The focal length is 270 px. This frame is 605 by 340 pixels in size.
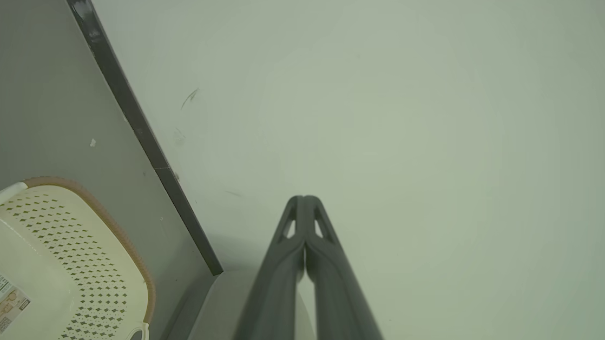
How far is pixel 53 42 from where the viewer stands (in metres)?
0.44

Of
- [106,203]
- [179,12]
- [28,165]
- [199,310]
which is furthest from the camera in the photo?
[199,310]

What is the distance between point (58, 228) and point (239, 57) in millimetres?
402

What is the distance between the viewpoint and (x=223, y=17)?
1.519 ft

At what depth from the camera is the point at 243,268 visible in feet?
2.74

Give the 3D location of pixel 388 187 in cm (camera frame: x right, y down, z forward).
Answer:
(19.8, 4.1, 60.5)

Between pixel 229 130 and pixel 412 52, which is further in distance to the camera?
pixel 229 130

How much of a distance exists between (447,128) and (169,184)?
660mm

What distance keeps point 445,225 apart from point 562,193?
0.837ft

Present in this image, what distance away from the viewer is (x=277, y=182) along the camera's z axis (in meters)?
0.64

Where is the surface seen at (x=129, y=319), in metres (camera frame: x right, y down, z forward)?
(-0.281, 0.244, 0.421)

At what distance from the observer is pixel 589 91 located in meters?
0.43

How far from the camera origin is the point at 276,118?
55.3cm

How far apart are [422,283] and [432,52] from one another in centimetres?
63.2

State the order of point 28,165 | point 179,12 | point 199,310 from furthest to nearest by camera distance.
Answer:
point 199,310
point 179,12
point 28,165

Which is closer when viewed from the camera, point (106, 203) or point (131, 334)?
point (131, 334)

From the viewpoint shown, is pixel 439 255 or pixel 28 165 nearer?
pixel 28 165

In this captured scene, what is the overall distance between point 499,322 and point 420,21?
938 mm

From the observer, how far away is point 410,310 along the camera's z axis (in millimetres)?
826

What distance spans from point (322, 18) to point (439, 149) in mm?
344

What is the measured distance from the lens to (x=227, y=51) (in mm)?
494

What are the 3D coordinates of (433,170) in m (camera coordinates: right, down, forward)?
(0.285, 0.001, 0.564)

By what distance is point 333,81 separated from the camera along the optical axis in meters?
0.50
